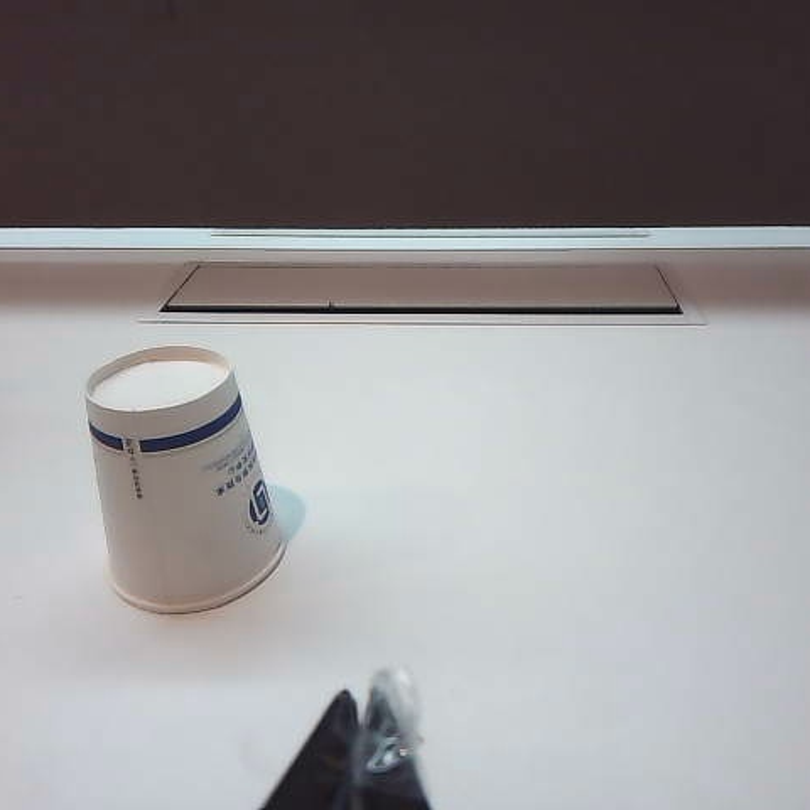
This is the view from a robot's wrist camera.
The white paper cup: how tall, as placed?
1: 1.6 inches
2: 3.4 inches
2
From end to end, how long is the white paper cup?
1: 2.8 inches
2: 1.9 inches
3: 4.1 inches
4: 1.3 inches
3
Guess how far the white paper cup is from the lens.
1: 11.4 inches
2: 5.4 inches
1
